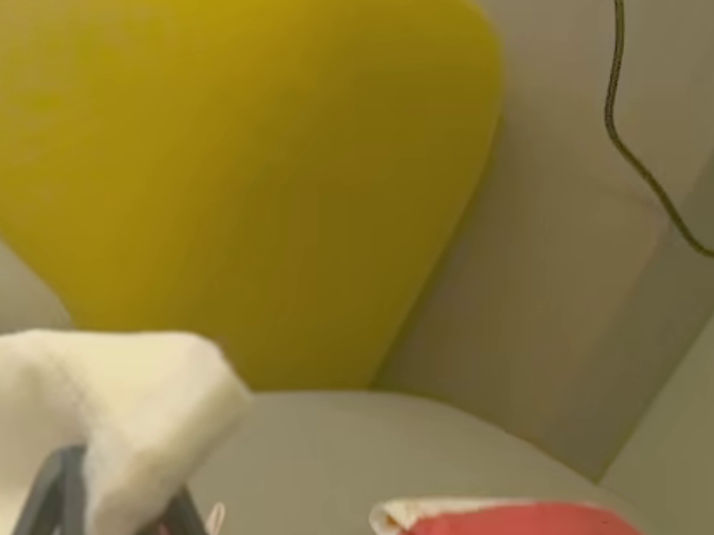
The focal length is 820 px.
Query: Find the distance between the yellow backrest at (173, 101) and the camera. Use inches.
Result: ~26.4 inches.
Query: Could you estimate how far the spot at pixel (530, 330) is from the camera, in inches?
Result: ~32.7 inches.
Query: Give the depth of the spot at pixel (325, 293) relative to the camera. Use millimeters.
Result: ~741 millimeters.
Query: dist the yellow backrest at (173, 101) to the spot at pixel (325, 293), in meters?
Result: ~0.208 meters.
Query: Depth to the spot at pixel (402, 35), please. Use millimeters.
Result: ~686 millimeters.
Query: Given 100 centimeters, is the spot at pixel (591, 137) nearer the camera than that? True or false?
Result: True.
